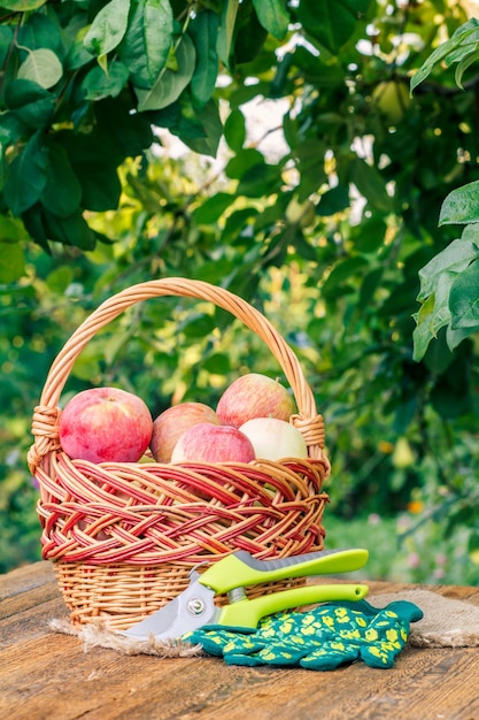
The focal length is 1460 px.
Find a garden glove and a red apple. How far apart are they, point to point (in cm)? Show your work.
Garden glove: at (316, 637), depth: about 115.6 cm
Red apple: at (106, 426), depth: about 122.5 cm
Offset across the image: about 23.9 cm
Depth offset = 122.5 - 115.6 = 6.9 cm
Total distance = sqrt(offset across the image^2 + depth offset^2) = sqrt(23.9^2 + 6.9^2) = 24.9 cm
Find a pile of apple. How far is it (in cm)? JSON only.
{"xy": [184, 426], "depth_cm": 127.2}
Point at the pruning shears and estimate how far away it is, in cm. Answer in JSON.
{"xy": [244, 606], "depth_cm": 118.2}
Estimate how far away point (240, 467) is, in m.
1.18
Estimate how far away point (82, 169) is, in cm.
142.1
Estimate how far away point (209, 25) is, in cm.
129.9
